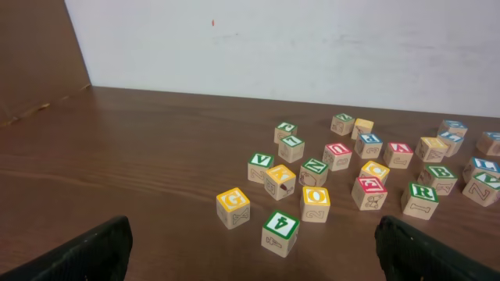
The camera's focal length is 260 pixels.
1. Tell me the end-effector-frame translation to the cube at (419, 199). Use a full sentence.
Move the gripper 199 mm to the right, 122 mm down and 168 mm forward.
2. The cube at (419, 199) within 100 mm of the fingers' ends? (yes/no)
No.
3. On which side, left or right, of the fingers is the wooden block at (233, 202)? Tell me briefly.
My answer: left.
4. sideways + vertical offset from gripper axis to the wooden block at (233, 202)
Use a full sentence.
It's 21 mm to the left and 117 mm down in the gripper's frame.
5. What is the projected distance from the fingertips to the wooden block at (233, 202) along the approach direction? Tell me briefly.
The wooden block at (233, 202) is 157 mm ahead.
